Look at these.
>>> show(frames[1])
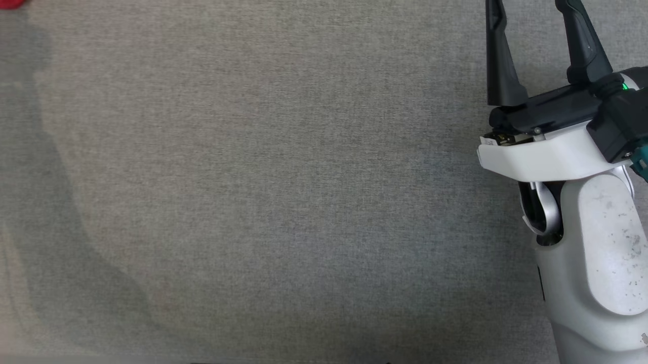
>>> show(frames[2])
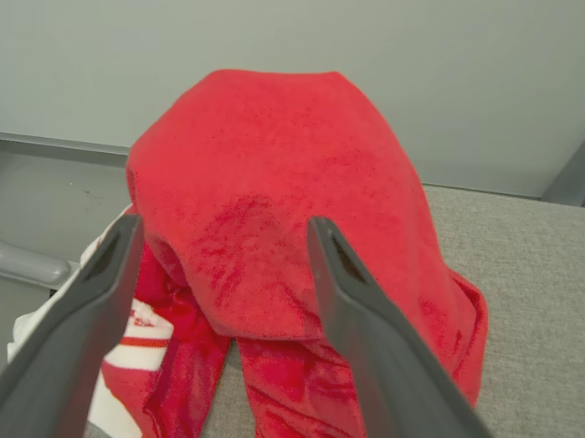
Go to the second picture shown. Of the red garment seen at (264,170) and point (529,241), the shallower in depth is the red garment seen at (264,170).
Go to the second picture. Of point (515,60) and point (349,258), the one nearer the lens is point (349,258).
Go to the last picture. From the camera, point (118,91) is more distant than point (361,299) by 49 cm.
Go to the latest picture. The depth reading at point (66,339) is 6 cm.
